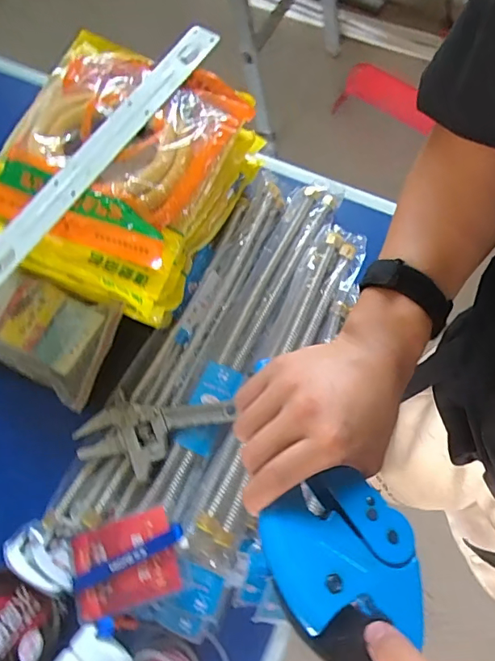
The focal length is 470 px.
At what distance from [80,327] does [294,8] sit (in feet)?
4.978

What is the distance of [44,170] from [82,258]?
0.100 m

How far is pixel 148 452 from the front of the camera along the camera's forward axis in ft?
1.829

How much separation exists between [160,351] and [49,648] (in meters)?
0.352

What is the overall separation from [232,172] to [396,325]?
0.357m

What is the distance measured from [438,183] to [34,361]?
1.687 ft

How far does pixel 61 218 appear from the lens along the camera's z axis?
519mm

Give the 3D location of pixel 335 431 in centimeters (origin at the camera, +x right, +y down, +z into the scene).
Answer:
(5.6, 6.4, 29.3)

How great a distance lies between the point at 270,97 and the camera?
1.589m

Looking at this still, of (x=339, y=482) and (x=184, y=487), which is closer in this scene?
(x=339, y=482)

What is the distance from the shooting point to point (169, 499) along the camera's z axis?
550mm

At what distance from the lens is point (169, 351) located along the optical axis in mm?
610

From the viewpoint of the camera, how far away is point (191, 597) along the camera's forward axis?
511mm

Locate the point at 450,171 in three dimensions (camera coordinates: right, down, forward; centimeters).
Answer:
(14.6, -11.3, 33.5)

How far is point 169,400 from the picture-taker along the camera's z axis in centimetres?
59.9

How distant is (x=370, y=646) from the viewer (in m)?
0.267

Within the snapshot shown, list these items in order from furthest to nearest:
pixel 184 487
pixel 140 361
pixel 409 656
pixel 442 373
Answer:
1. pixel 140 361
2. pixel 184 487
3. pixel 442 373
4. pixel 409 656

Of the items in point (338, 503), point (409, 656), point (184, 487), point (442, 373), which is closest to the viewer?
point (409, 656)

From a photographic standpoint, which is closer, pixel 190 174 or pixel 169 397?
pixel 190 174

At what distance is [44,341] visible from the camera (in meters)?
0.609

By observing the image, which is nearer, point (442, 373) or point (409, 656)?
point (409, 656)

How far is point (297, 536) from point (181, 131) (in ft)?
1.435

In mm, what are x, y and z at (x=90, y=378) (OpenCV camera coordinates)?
(-197, 61, 600)
